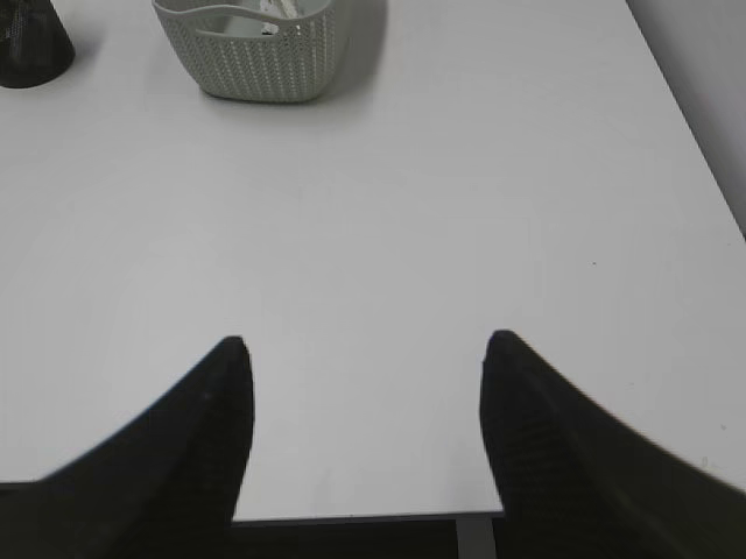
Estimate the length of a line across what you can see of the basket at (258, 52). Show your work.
Actual size ~ 13.6 cm
Edges: (175, 51), (344, 51)
Apparent size = 344 - 175 = 169 px
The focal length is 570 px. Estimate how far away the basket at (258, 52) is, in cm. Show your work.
Depth = focal length * actual size / apparent size = 570 * 13.6 / 169 = 45.9 cm
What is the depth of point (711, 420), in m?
0.33
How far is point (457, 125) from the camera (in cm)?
47.7
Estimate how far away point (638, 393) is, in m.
0.34
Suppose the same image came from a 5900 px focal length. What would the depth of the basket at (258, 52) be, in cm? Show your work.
Depth = focal length * actual size / apparent size = 5900 * 13.6 / 169 = 474.8 cm
